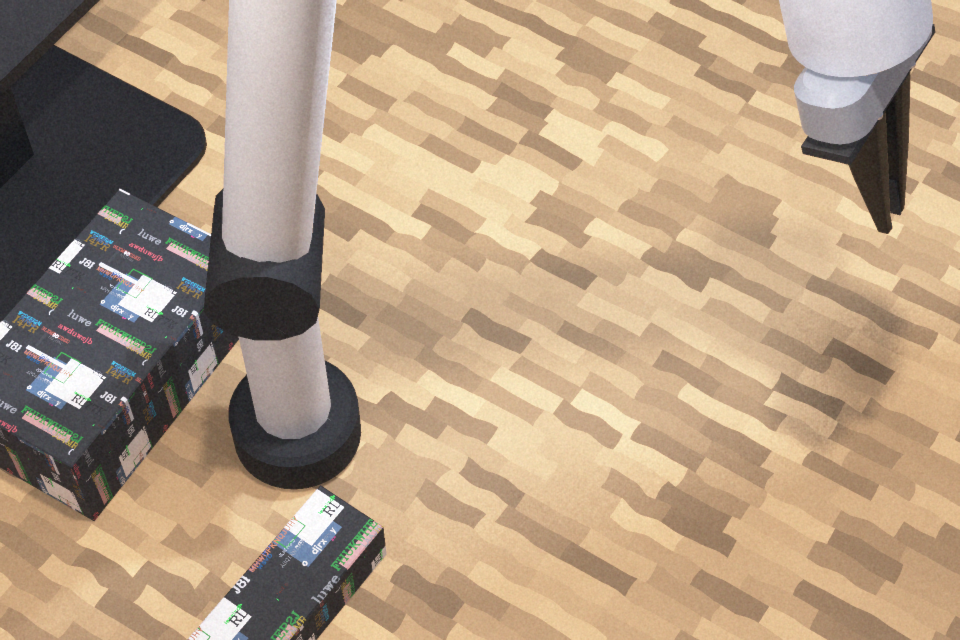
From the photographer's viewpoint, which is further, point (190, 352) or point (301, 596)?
point (190, 352)

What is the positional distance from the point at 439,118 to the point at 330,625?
0.369 m

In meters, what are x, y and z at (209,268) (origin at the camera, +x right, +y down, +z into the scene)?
(-0.133, -0.025, 0.837)

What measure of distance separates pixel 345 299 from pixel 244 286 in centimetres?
24.1

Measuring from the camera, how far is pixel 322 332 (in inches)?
41.28

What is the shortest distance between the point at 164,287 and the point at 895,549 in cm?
44.5

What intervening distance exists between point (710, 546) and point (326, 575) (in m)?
0.220

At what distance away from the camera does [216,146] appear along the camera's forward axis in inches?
44.49

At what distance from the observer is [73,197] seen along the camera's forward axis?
3.589ft

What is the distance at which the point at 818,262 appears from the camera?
1077 mm

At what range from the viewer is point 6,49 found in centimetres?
102.1

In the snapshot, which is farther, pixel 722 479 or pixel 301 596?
pixel 722 479

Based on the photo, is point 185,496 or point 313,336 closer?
point 313,336

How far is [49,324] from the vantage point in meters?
0.973

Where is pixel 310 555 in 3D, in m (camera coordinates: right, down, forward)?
(-0.092, 0.128, 0.925)

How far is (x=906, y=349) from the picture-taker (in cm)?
104.1

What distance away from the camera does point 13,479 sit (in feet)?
3.256

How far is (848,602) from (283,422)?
33.1cm

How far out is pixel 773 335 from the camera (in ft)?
3.434

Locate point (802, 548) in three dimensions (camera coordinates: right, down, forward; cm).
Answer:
(18.3, 13.0, 96.7)

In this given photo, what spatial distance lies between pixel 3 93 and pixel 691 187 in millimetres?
440
